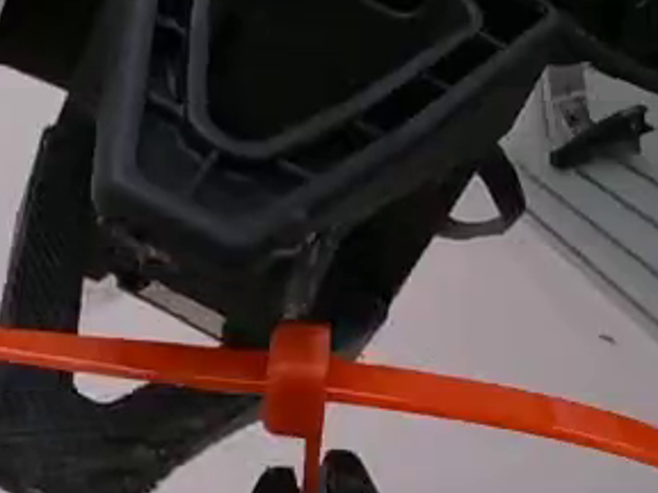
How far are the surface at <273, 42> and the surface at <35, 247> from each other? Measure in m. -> 0.046 meters.
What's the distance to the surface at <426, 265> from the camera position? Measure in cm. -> 85.2 centimeters.
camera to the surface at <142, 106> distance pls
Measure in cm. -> 8.5 centimeters.
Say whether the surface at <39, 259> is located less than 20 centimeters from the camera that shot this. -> Yes.
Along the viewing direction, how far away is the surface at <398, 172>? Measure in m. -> 0.100 meters.
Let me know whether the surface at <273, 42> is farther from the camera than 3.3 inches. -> Yes.
